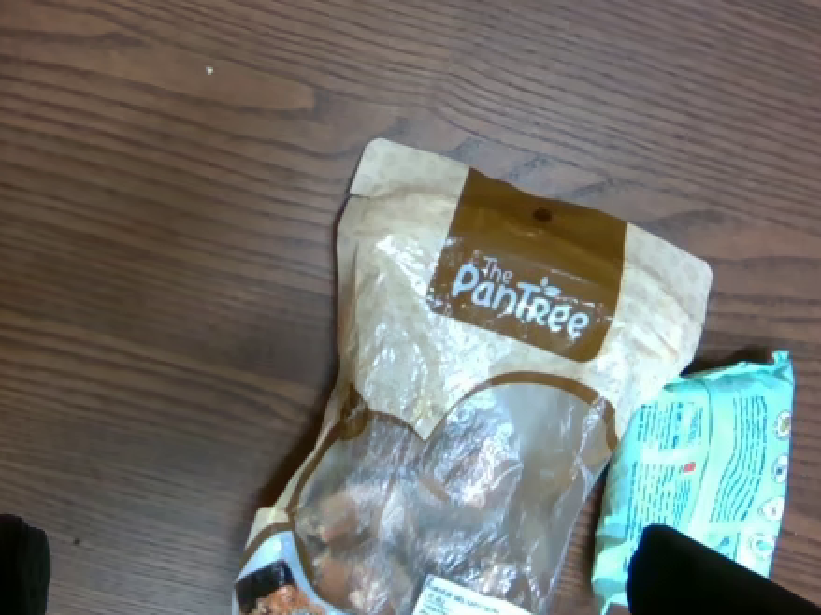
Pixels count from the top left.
The side offset from the fingertips to the teal packet works out to 15.6 centimetres right.
From the hand's current position, the tan-and-brown snack pouch is to the right.
Counting only the direction the gripper points, the tan-and-brown snack pouch is ahead of the jaw tips by 14.4 centimetres.
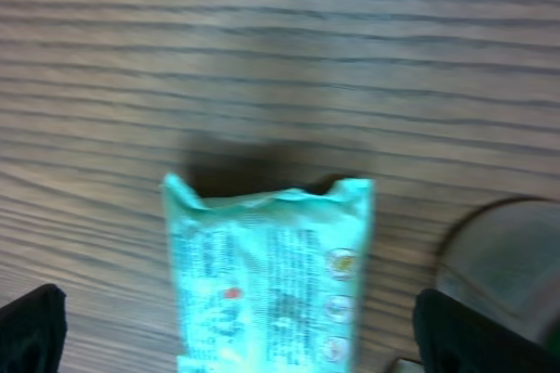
The side offset from the fingertips to the green packet works out to 0.8 centimetres right.
Counting only the direction the gripper points, the green packet is ahead of the jaw tips by 3.8 centimetres.
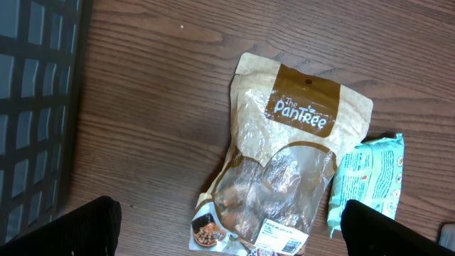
The side offset from the fingertips to the teal packet works out to 15.6 centimetres right.
Counting only the direction the gripper points, the white label is ahead of the jaw tips by 10.0 centimetres.
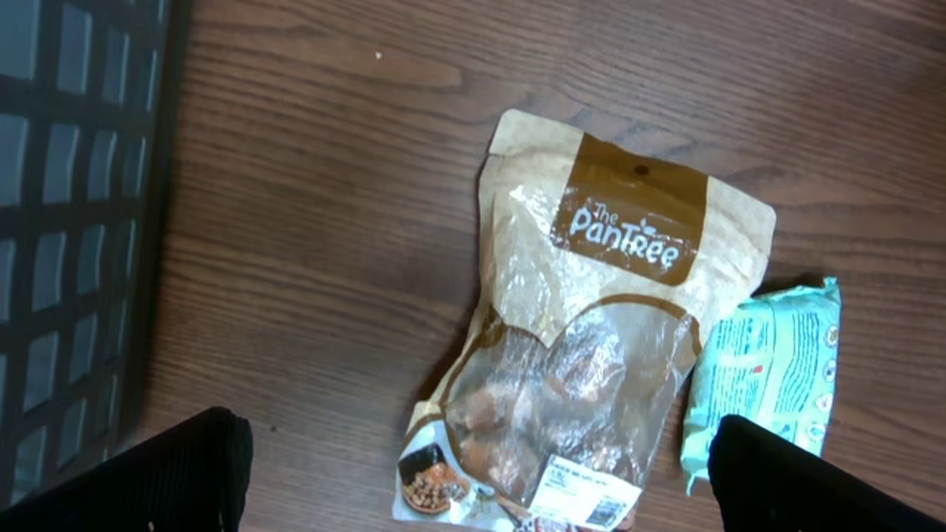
The side offset from the fingertips to the brown Pantree pouch works out to 7.5 centimetres right.
Counting only the direction the gripper points, the green packet is ahead of the jaw tips by 13.5 centimetres.
